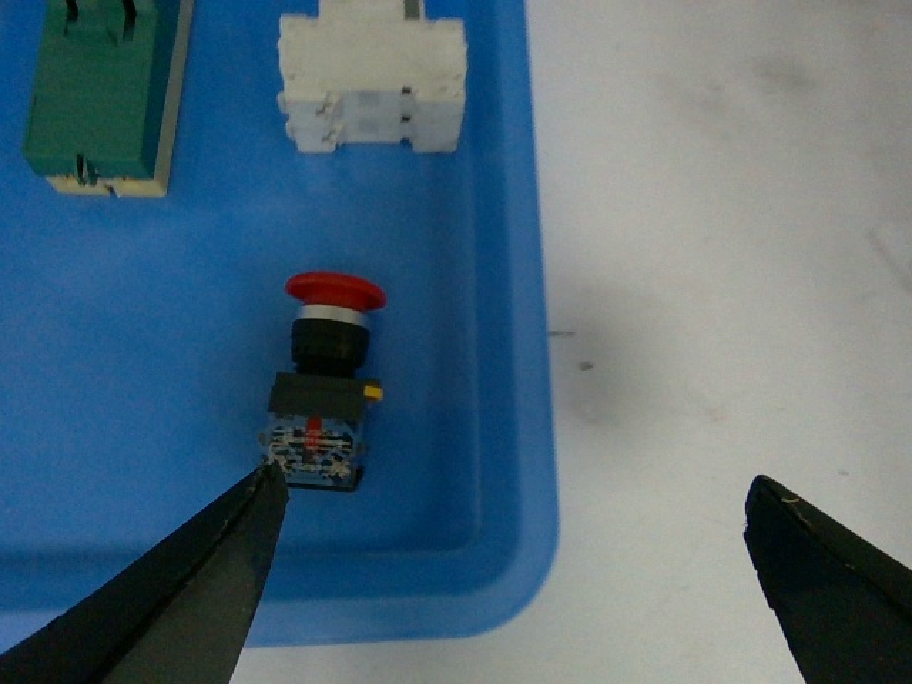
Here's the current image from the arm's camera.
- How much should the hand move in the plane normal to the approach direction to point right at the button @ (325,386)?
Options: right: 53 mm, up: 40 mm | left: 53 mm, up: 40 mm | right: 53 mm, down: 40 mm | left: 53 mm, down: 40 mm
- left: 53 mm, down: 40 mm
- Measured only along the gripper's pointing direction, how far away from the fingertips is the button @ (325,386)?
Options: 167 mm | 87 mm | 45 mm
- 87 mm
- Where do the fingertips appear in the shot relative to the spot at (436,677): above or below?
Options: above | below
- above
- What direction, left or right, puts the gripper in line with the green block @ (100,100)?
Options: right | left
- left
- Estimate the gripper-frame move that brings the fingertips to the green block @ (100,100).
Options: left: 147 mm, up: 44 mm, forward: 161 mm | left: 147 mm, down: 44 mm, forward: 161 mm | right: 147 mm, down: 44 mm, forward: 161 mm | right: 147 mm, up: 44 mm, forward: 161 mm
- left: 147 mm, up: 44 mm, forward: 161 mm
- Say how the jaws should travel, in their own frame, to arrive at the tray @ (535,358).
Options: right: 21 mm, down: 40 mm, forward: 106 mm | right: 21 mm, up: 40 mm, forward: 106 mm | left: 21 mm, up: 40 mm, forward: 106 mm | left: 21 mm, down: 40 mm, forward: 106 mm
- right: 21 mm, down: 40 mm, forward: 106 mm
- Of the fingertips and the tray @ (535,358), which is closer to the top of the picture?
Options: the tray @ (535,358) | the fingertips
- the tray @ (535,358)
